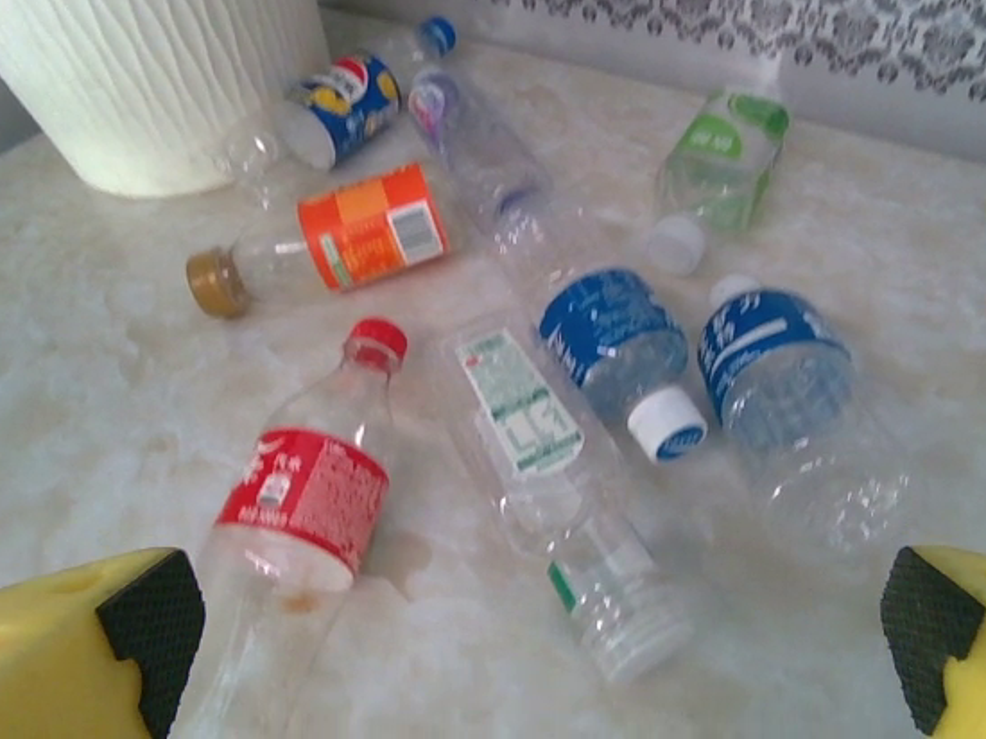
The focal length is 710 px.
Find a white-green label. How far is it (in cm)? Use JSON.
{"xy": [536, 433], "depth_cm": 29.2}
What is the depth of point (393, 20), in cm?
70.7
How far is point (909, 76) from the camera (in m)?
0.49
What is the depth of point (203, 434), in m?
0.38
